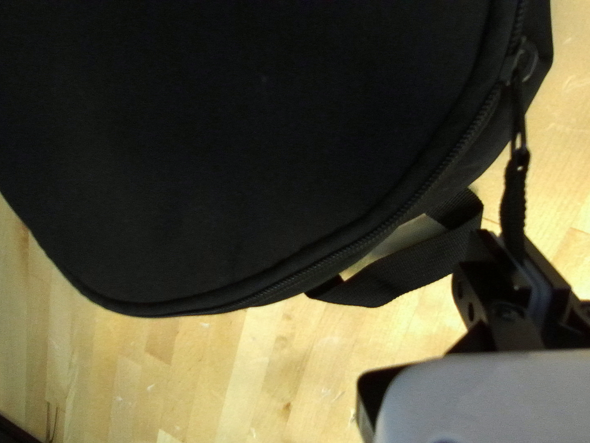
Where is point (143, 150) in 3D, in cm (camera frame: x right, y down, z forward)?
(-7.0, -3.3, 20.6)

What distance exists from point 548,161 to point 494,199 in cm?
3.2

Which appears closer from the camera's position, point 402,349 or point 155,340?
point 402,349

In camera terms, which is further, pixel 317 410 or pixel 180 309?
pixel 317 410

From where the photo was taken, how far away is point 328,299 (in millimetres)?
264

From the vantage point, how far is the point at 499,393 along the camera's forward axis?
0.230 ft

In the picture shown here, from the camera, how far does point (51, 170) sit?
9.38 inches

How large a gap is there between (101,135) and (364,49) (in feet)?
0.446

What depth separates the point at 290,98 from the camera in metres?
0.167

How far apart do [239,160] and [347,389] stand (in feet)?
0.657

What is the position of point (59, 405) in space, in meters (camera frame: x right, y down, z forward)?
(-0.244, 0.192, 0.459)

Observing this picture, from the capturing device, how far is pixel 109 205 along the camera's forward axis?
0.224 metres

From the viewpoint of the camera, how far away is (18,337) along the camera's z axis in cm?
45.8

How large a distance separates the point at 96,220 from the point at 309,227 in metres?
0.123

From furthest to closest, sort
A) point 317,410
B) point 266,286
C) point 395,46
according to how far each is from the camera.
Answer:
point 317,410 > point 266,286 > point 395,46

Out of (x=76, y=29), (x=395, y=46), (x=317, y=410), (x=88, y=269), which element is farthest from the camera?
(x=317, y=410)

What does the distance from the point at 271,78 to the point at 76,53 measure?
0.347 feet

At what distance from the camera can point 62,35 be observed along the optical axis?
213 millimetres

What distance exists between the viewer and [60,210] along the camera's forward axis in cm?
24.2

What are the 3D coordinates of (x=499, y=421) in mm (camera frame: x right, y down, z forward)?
(33, 32, 66)

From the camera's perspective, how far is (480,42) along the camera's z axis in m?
0.137

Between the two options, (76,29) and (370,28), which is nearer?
(370,28)

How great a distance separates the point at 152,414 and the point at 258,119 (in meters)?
0.335
